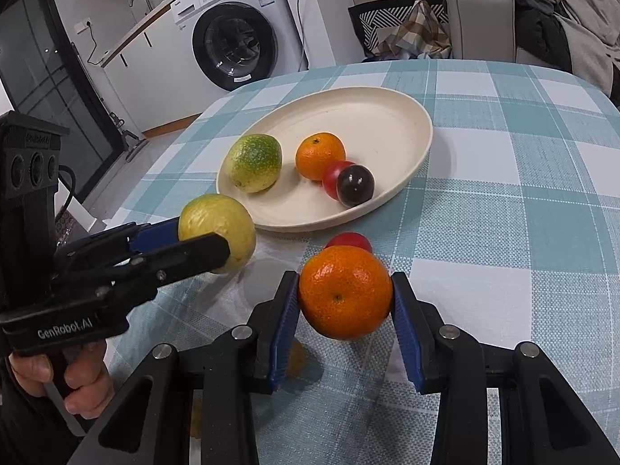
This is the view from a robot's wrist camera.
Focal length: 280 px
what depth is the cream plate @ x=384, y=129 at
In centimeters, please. About 25.3 centimeters.
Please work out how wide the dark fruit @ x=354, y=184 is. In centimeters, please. Somewhere near 2.3 centimeters.
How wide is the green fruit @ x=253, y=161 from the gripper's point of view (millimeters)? I'd say 51 millimeters.
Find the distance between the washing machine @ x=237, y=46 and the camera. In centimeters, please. I'd say 117.7 centimeters.
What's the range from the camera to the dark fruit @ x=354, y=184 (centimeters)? 16.5 centimeters or so.
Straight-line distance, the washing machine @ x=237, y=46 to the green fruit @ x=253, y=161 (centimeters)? roughly 137.5 centimeters
